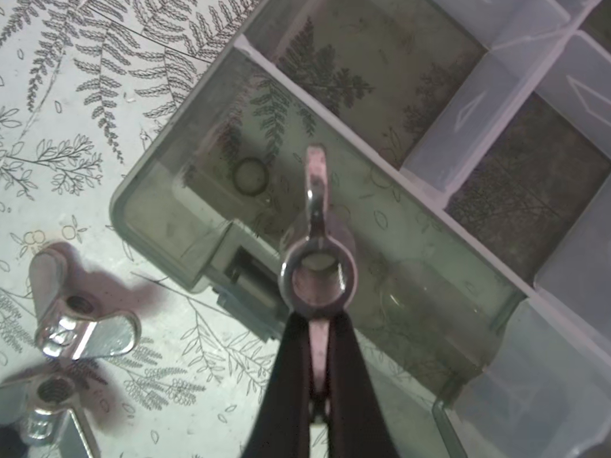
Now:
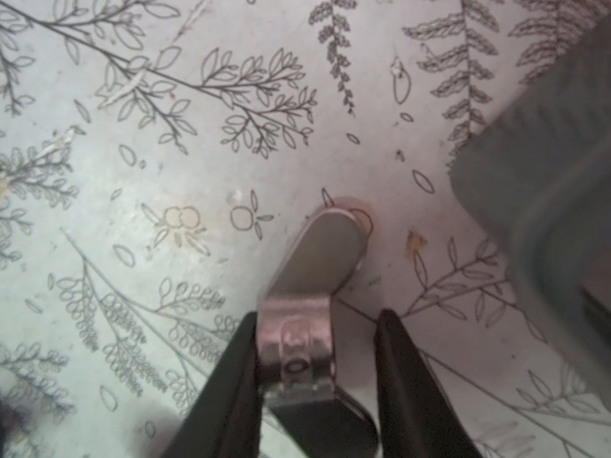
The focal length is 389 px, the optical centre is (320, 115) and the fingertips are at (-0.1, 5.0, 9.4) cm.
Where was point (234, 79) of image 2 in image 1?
[55, 154]
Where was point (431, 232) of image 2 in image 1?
[178, 221]
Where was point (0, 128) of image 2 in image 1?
out of view
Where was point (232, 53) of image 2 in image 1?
[52, 140]
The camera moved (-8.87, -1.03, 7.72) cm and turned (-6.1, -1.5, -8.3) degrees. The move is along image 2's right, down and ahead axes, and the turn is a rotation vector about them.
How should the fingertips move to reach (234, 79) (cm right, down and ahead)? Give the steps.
In image 1: (55, 154)
Lens distortion: small
Without the rotation = (55, 154) rotated by (6.1, 1.5, 8.3) degrees = (70, 75)
Disparity in x = 70 - 234 = -164 px
Pixels from centre = 70 - 320 = -250 px
Depth = (focal length · move right - pixels from centre · move ahead) / disparity = (389 · (-8.87) - (-250) · 7.72) / (-164) = (-3450.43 - (-1930)) / (-164) = -1520.43 / (-164) = 9.3 cm
Right of the camera = (x - centre x) · depth / focal length = (234 - 320) · 9.3 / 389 = -2.1 cm
Down from the camera = (y - centre y) · depth / focal length = (79 - 115) · 9.3 / 389 = -0.9 cm
From the fingertips = (right, down, depth) - fingertips = (-2.1, -0.9, 9.3) - (-0.1, 5.0, 9.4) = (-2.0, -5.9, -0.1) cm
If I closed now, would that point be between the fingertips? no
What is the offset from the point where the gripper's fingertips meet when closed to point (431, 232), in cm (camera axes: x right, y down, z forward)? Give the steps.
In image 1: (178, 221)
Lens distortion: small
Without the rotation = (178, 221) rotated by (6.1, 1.5, 8.3) degrees = (182, 157)
Disparity in x = 182 - 431 = -249 px
Pixels from centre = 182 - 320 = -138 px
Depth = (focal length · move right - pixels from centre · move ahead) / disparity = (389 · (-8.87) - (-138) · 7.72) / (-249) = (-3450.43 - (-1065.36)) / (-249) = -2385.07 / (-249) = 9.6 cm
Right of the camera ≈ 2.7 cm
Down from the camera ≈ 2.7 cm
From the fingertips = (right, down, depth) - fingertips = (2.7, 2.7, 9.6) - (-0.1, 5.0, 9.4) = (2.8, -2.3, 0.2) cm
If I closed now, would that point be between the fingertips? no
